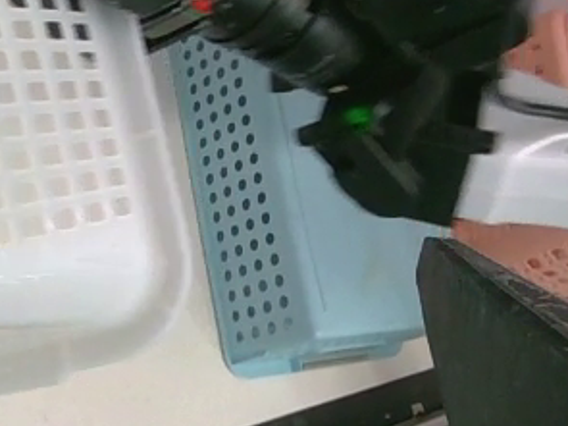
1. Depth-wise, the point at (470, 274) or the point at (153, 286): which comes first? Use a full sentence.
Looking at the point at (470, 274) and the point at (153, 286), the camera sits closer to the point at (470, 274).
